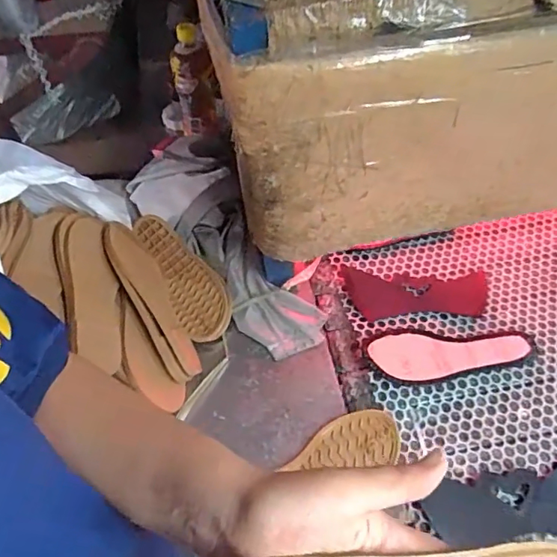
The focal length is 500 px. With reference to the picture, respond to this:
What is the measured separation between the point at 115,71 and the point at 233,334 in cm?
76.5

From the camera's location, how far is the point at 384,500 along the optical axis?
225 millimetres

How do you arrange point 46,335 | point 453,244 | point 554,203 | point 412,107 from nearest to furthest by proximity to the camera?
point 46,335 < point 412,107 < point 554,203 < point 453,244

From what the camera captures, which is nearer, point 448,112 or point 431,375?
point 448,112

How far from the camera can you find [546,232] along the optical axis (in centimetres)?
80.3

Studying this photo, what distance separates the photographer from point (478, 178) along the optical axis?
22.74 inches

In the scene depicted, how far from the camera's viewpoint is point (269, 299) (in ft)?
2.293

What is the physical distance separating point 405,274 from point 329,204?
0.256 metres

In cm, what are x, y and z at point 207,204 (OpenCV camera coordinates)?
(-10.7, -11.1, 75.2)

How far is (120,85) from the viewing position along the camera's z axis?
3.673 feet

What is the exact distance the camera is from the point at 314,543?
22.0cm

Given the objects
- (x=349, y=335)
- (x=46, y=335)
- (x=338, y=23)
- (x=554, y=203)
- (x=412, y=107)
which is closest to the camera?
(x=46, y=335)

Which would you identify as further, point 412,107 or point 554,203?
point 554,203

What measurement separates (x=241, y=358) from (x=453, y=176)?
0.349m

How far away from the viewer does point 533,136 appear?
537 millimetres

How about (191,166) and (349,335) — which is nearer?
(349,335)

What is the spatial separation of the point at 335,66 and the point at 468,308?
0.423 m

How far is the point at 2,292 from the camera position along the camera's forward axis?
1.043 ft

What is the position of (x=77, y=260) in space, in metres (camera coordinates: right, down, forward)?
(-0.252, -0.022, 0.626)

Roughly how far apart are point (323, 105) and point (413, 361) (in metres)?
0.357

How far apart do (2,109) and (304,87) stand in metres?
0.728

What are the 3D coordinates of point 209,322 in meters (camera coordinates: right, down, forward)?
(-0.093, 0.059, 0.676)

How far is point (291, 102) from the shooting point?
468 mm
